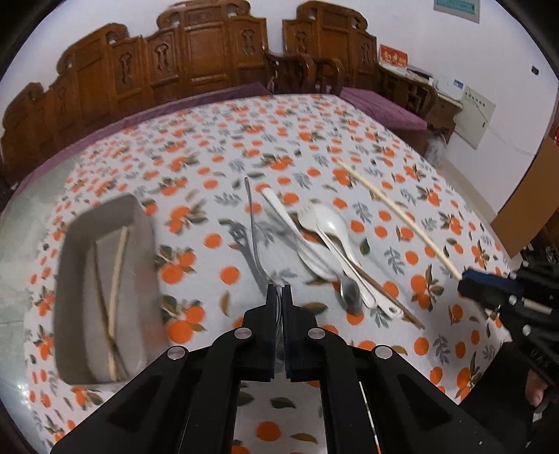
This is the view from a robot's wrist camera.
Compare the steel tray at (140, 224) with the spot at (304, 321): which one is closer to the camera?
spot at (304, 321)
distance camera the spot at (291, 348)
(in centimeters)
7.5
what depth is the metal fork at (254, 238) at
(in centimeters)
24.1
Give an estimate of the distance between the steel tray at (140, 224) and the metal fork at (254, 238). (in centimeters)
13.1
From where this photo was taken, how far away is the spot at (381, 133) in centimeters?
44.7
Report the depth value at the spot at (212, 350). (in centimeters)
6.9
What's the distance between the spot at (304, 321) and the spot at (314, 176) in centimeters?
26.3
